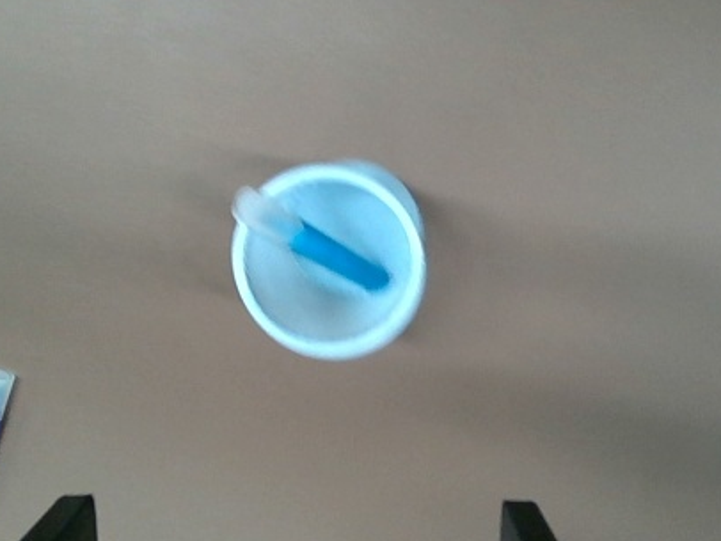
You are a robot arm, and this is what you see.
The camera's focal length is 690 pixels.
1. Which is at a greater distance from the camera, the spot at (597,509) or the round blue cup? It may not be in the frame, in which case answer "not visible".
the spot at (597,509)
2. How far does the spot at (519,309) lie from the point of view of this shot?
40.8 cm
